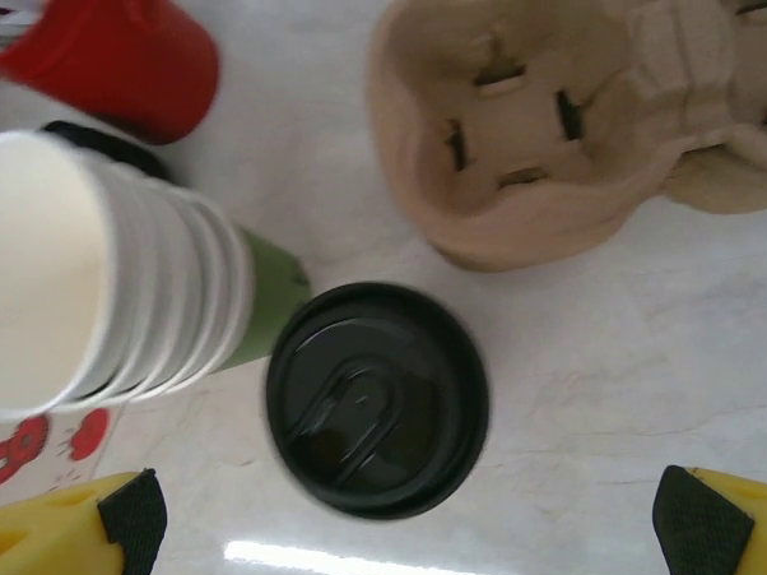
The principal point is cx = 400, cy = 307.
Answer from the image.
The brown pulp cup carrier's position minus the fingertip position, in camera axes x right, y forward, z up, units of mm: what is it?
Answer: 55, 120, 116
Write the position of the black lid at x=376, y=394 relative to the camera as x, y, z, in mm, using the axes x right, y forward, z up.
Answer: -8, 175, -30
